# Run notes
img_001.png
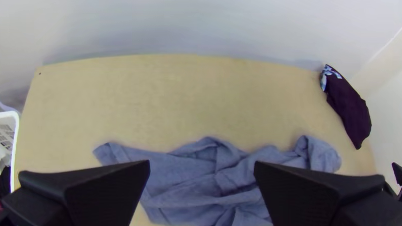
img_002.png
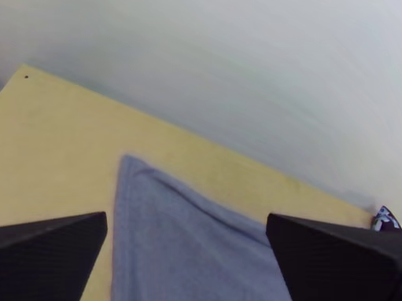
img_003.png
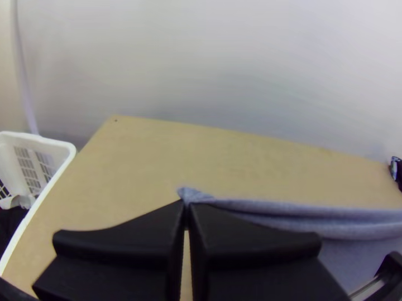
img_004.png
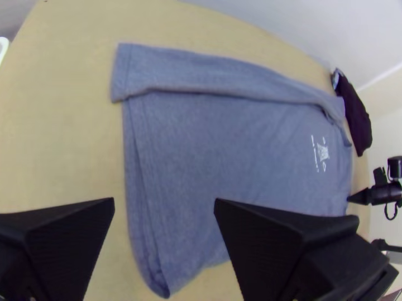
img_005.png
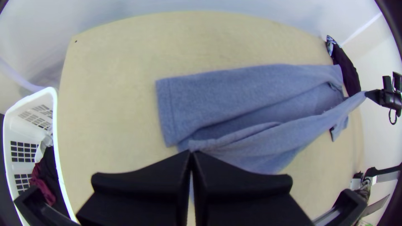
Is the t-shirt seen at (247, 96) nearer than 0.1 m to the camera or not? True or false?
false
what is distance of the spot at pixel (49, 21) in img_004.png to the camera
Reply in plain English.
Measured from the camera, the spot at pixel (49, 21) in img_004.png is 0.222 m away.
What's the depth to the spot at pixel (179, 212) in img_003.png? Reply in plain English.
Relative to the camera, the spot at pixel (179, 212) in img_003.png sits at a depth of 0.078 m.
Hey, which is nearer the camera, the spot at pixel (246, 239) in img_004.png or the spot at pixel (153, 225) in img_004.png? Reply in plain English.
Of the two, the spot at pixel (246, 239) in img_004.png and the spot at pixel (153, 225) in img_004.png, the one nearest the camera is the spot at pixel (246, 239) in img_004.png.
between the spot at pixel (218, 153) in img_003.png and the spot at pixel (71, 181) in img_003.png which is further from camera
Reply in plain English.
Of the two, the spot at pixel (218, 153) in img_003.png and the spot at pixel (71, 181) in img_003.png, the farther is the spot at pixel (218, 153) in img_003.png.
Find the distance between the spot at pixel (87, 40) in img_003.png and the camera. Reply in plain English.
The distance from the camera to the spot at pixel (87, 40) in img_003.png is 0.393 m.
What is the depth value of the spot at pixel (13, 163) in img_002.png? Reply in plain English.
Looking through the camera, the spot at pixel (13, 163) in img_002.png is about 0.307 m away.
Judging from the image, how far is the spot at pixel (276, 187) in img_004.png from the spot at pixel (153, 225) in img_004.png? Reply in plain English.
The actual distance between the spot at pixel (276, 187) in img_004.png and the spot at pixel (153, 225) in img_004.png is close to 0.224 m.
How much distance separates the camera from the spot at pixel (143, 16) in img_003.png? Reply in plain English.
The spot at pixel (143, 16) in img_003.png has a depth from the camera of 0.369 m.
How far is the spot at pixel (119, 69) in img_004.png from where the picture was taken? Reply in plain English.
The range from the camera to the spot at pixel (119, 69) in img_004.png is 0.251 m.
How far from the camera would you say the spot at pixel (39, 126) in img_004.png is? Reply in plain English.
By my estimate, the spot at pixel (39, 126) in img_004.png is 0.190 m from the camera.
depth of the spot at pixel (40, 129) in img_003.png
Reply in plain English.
The spot at pixel (40, 129) in img_003.png is at a depth of 0.569 m.
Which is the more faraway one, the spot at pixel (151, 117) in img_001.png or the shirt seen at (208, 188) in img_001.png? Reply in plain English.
Of the spot at pixel (151, 117) in img_001.png and the shirt seen at (208, 188) in img_001.png, the more distant from the viewpoint is the spot at pixel (151, 117) in img_001.png.
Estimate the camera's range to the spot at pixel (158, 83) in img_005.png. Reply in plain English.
Measured from the camera, the spot at pixel (158, 83) in img_005.png is 0.236 m away.
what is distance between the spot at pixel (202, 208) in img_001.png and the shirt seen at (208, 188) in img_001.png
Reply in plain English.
Between the spot at pixel (202, 208) in img_001.png and the shirt seen at (208, 188) in img_001.png, the distance is 0.038 m.
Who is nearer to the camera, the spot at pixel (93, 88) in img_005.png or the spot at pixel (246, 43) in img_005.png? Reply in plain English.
Comparing how far the spot at pixel (93, 88) in img_005.png and the spot at pixel (246, 43) in img_005.png are from the camera, the nearer is the spot at pixel (93, 88) in img_005.png.
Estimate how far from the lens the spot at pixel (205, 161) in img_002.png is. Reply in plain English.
The z-distance from the camera to the spot at pixel (205, 161) in img_002.png is 0.485 m.
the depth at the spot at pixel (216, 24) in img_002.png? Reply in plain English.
From the lens, the spot at pixel (216, 24) in img_002.png is about 0.410 m away.
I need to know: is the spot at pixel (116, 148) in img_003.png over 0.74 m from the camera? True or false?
false
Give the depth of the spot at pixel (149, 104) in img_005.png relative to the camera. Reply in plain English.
The range from the camera to the spot at pixel (149, 104) in img_005.png is 0.232 m.
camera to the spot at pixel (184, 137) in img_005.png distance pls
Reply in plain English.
The estimated depth of the spot at pixel (184, 137) in img_005.png from the camera is 0.221 m.
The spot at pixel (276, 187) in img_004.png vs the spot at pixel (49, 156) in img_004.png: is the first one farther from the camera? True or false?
true
